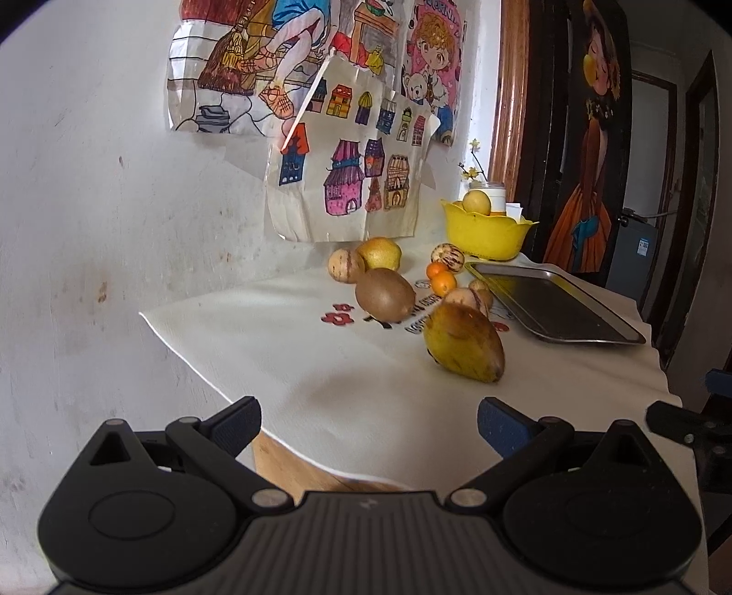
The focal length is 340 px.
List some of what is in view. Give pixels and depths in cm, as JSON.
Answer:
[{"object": "empty metal tray", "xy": [549, 305], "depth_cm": 45.4}, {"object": "brown kiwi-like fruit", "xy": [385, 294], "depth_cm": 32.6}, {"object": "big yellow-brown mango", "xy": [463, 342], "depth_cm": 23.8}]

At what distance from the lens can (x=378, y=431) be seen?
7.65 inches

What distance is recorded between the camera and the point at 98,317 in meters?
0.246

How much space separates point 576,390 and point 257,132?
1.361ft

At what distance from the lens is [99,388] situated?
0.850 feet

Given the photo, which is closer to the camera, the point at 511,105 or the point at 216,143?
the point at 216,143

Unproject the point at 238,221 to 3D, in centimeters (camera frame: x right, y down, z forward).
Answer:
(-14.6, -10.8, 35.0)

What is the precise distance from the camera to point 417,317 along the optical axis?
35.9 centimetres

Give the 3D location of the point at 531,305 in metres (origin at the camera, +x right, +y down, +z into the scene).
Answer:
(0.233, -0.018, 0.448)

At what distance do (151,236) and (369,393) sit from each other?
0.250m

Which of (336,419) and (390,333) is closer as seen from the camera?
(336,419)

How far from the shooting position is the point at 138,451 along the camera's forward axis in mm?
67

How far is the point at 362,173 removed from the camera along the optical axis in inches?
18.75

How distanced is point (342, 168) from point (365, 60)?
6.99 inches

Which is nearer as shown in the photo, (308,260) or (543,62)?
(308,260)

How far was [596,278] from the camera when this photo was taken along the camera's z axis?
1.324 metres

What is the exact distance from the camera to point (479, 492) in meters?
0.061

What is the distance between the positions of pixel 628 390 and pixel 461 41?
77.4 centimetres
